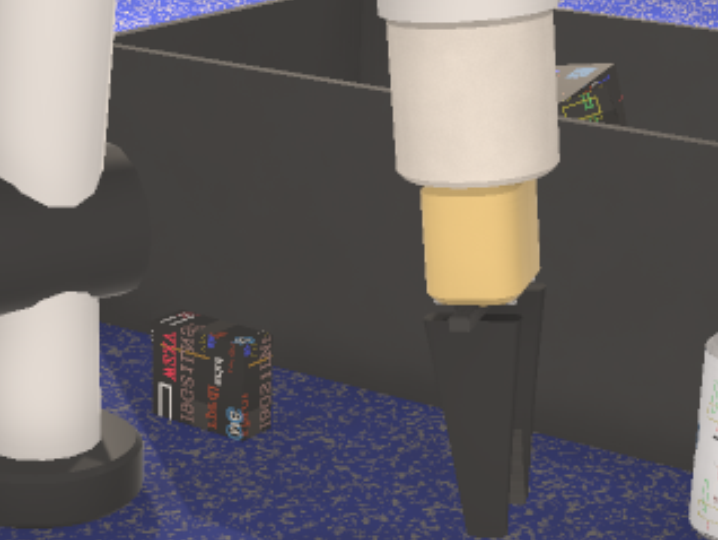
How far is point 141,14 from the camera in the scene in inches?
111.08

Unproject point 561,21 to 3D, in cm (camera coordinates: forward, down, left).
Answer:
(165.9, -21.6, -17.5)

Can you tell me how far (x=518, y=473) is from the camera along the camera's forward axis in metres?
0.83

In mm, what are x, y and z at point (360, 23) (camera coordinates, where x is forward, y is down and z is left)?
(1767, -227, -1)

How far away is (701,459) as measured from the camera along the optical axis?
45.07 inches

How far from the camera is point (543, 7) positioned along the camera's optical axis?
744 mm

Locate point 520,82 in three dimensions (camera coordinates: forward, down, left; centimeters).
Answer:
(74.6, -7.3, -6.3)

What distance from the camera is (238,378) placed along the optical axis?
1266 mm

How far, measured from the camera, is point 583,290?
1.26 metres

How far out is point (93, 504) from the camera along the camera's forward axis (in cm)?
114.4

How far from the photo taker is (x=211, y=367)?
127.8cm

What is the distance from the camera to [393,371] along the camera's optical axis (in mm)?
1362
